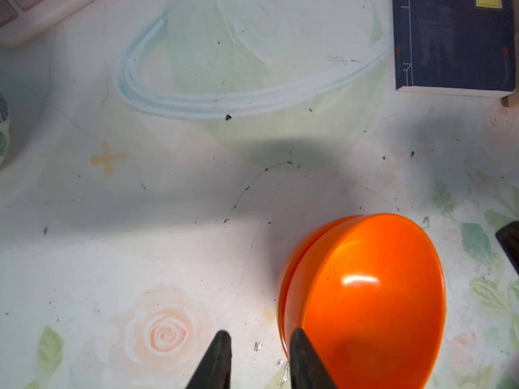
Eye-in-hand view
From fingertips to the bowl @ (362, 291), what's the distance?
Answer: 108 millimeters
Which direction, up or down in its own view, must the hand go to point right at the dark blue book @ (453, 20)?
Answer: Up
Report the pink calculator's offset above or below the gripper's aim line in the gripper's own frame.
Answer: Up 122 millimeters
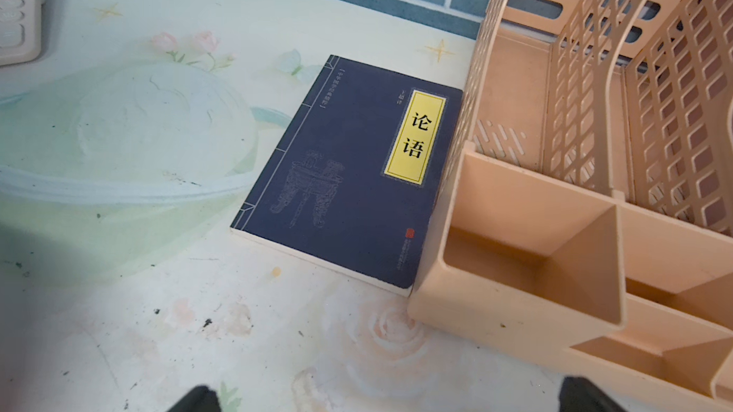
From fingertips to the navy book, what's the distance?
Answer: 183 millimeters
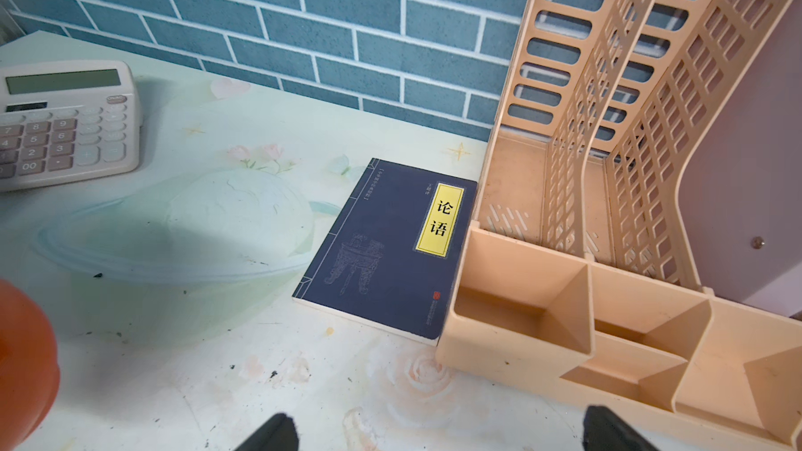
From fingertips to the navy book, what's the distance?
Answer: 203 millimeters
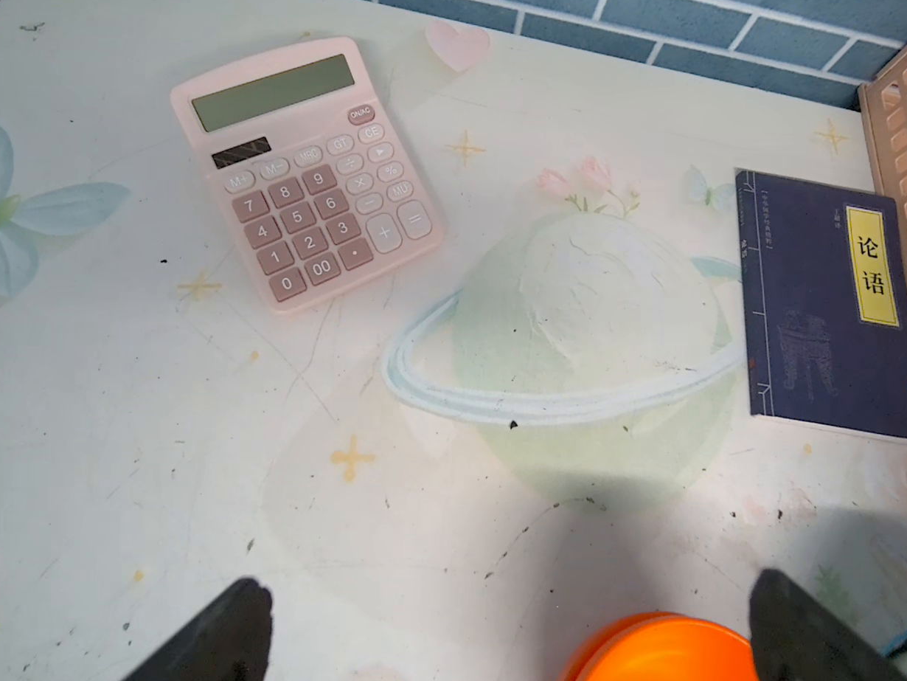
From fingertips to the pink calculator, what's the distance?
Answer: 267 millimeters
